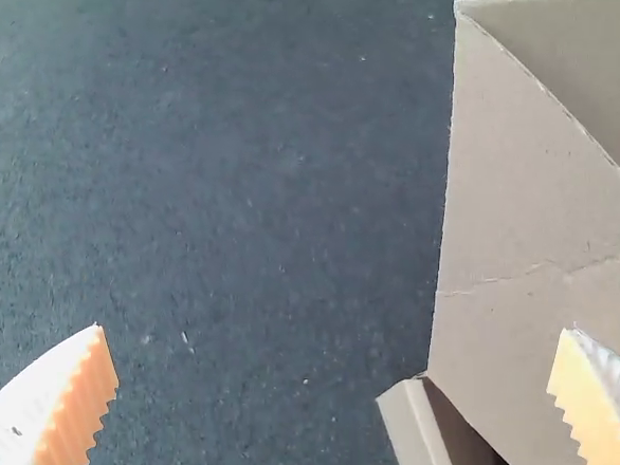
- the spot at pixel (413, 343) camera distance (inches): 10.7
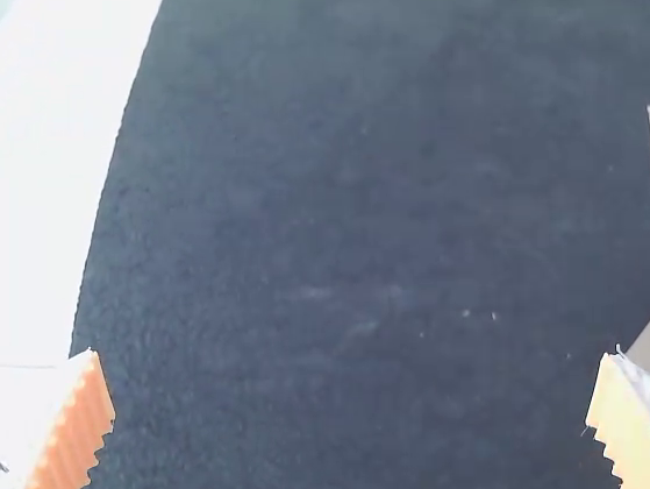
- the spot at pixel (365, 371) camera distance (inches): 16.6
